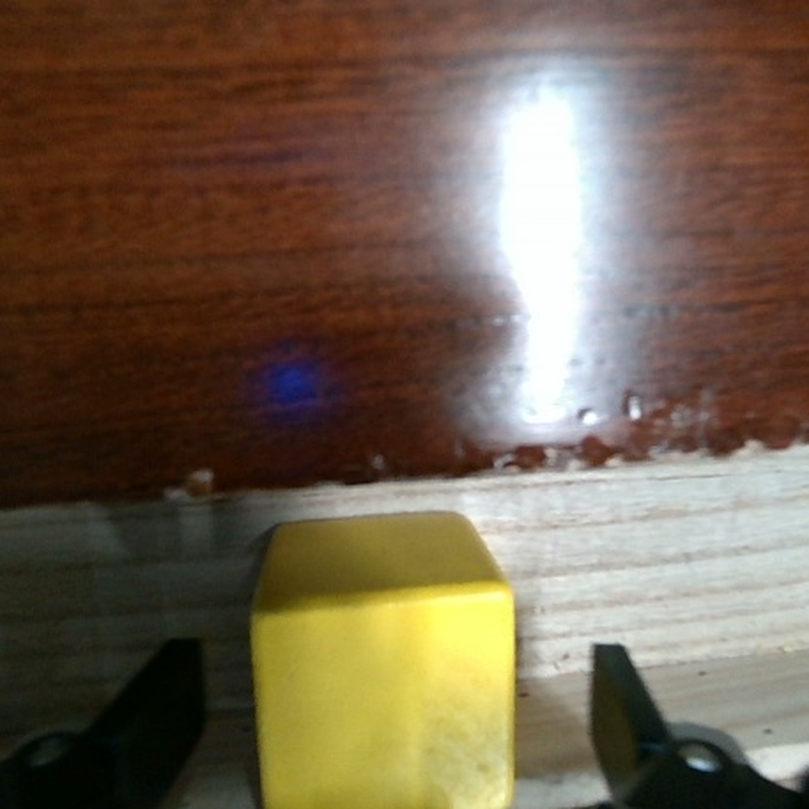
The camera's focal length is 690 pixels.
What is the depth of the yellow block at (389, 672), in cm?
12.4
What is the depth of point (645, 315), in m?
0.088
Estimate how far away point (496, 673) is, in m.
0.127
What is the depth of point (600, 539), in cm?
18.6
